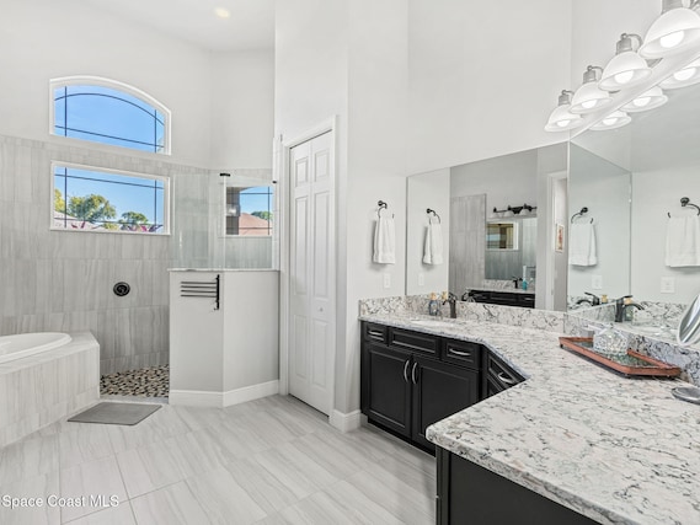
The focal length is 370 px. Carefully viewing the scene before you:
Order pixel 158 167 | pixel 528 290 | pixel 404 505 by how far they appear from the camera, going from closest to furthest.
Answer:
1. pixel 404 505
2. pixel 528 290
3. pixel 158 167

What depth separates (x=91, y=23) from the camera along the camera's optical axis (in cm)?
434

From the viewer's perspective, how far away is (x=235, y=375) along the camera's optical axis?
3647mm

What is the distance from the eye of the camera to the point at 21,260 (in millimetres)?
3974

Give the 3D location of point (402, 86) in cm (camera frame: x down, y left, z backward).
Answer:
(-159, -48, -339)

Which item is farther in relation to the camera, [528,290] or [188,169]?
[188,169]

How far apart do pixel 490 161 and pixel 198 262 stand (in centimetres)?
279

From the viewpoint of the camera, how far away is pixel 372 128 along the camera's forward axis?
318 centimetres

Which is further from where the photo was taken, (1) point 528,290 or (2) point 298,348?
(2) point 298,348

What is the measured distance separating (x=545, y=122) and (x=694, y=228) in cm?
132

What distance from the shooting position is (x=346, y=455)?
2664 mm

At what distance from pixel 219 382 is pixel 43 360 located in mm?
1426

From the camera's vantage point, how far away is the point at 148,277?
4.82m

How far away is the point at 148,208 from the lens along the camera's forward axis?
4.90 metres

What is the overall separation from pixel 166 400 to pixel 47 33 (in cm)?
419

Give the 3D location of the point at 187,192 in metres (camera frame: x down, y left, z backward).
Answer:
(-0.71, 1.64, -3.76)

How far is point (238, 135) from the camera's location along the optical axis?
5.26 meters

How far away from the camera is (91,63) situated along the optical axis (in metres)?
4.38

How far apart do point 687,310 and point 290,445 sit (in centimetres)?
250

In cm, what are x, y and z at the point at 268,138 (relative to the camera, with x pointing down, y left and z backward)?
(-174, 114, -522)

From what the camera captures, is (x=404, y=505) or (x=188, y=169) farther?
(x=188, y=169)

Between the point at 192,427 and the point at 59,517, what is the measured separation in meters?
1.13

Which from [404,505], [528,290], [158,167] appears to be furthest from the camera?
[158,167]
